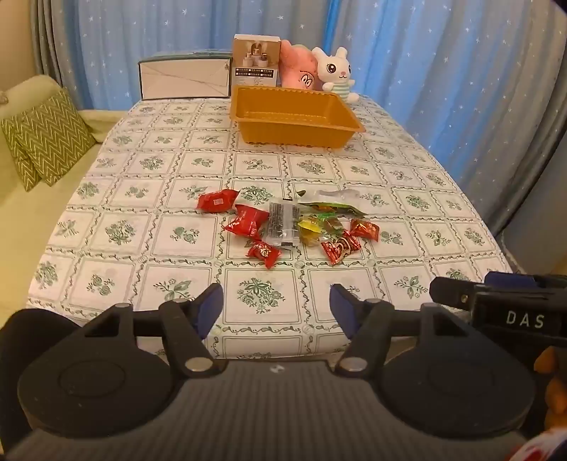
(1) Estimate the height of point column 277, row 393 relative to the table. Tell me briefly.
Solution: Measured up from the table, point column 277, row 393 is at 210 millimetres.
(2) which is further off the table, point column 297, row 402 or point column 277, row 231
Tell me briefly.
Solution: Of point column 297, row 402 and point column 277, row 231, point column 297, row 402 is higher.
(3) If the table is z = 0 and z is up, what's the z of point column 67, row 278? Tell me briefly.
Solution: Relative to the table, the height of point column 67, row 278 is 0 millimetres.
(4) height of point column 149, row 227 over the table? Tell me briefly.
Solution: Point column 149, row 227 is 0 millimetres above the table.
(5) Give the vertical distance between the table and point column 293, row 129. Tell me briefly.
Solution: Point column 293, row 129 is 45 millimetres above the table.
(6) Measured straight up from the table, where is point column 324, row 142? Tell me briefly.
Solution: Measured up from the table, point column 324, row 142 is at 16 millimetres.
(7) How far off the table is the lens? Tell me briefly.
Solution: The lens's height over the table is 273 millimetres.
